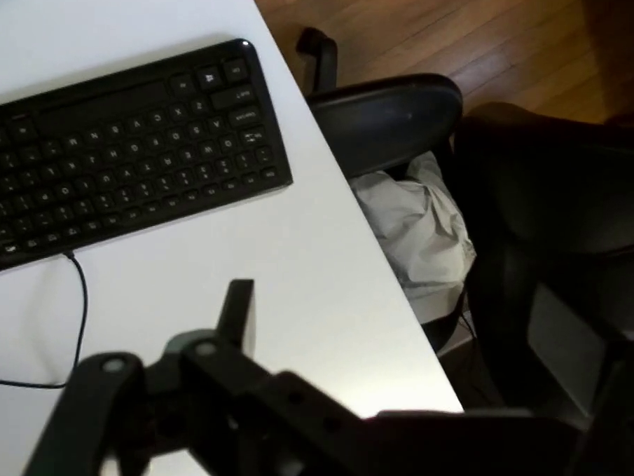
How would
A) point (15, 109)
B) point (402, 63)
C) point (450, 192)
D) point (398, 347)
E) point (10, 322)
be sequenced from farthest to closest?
point (402, 63) > point (450, 192) > point (398, 347) > point (10, 322) > point (15, 109)

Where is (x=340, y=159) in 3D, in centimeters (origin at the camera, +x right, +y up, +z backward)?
(2.5, 8.5, -55.9)

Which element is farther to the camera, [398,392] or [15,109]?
[398,392]

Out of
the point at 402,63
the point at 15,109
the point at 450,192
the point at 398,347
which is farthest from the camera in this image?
the point at 402,63

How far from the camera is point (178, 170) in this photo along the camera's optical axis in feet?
1.519

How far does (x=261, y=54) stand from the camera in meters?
0.455

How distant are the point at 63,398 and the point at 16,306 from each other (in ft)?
1.559

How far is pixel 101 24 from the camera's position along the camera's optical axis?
0.424 m

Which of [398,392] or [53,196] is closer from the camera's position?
[53,196]

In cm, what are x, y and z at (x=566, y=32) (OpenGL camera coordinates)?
(58.5, 48.3, -124.6)

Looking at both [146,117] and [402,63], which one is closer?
[146,117]

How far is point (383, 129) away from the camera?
56.1cm

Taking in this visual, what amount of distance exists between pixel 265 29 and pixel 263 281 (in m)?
0.245

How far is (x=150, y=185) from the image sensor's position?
18.18 inches

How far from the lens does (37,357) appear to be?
0.523m

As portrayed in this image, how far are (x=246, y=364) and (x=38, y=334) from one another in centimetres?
49.3

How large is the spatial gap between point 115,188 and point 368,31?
2.798 ft

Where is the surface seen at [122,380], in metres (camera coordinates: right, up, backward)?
(-0.039, -0.028, -0.100)

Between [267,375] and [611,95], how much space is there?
1499mm

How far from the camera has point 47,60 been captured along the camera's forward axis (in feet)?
1.398

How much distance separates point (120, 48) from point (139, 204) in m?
0.135

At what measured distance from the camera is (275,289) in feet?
1.783

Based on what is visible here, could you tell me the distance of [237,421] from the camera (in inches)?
3.76
